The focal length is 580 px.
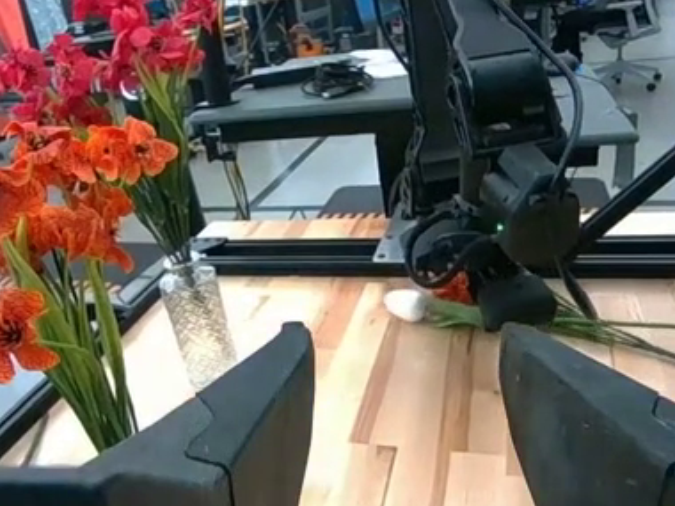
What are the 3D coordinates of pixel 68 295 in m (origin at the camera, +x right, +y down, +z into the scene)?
(-0.124, 0.020, 0.268)

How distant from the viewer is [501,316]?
0.488 meters

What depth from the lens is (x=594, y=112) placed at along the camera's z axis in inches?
40.15

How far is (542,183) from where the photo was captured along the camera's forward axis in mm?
412

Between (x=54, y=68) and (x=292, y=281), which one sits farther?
(x=292, y=281)

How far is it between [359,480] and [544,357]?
0.399 metres

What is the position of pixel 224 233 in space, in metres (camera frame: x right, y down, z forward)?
(-0.177, -0.031, 0.916)

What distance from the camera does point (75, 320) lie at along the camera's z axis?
275 millimetres

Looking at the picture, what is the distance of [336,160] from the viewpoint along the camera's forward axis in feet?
12.491

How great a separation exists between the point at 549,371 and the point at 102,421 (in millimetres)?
264

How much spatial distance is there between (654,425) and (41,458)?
577 millimetres

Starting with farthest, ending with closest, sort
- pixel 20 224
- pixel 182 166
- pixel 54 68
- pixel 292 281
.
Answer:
pixel 292 281, pixel 182 166, pixel 54 68, pixel 20 224

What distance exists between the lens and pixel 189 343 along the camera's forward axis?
0.573 m

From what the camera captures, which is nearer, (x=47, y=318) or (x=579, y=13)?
(x=47, y=318)

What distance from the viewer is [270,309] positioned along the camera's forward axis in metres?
0.702

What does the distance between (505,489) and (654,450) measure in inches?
15.90

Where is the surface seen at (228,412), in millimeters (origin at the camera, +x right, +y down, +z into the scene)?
(-13, 19, 71)

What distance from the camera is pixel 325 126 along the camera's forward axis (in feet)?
3.354

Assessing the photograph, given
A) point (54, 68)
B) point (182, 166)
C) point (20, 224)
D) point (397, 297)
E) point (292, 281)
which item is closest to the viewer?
point (20, 224)

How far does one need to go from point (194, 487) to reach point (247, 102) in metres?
1.128

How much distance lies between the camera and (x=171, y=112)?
45.0 cm

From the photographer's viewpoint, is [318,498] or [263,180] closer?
[318,498]

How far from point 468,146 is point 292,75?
81.7cm
